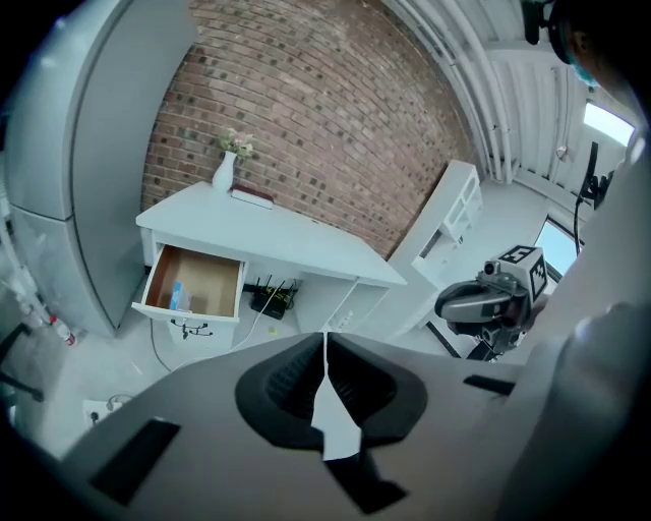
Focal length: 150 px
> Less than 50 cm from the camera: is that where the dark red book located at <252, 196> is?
no
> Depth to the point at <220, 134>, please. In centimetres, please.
63.2 cm
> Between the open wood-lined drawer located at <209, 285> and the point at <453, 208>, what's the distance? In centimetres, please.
209.8 cm
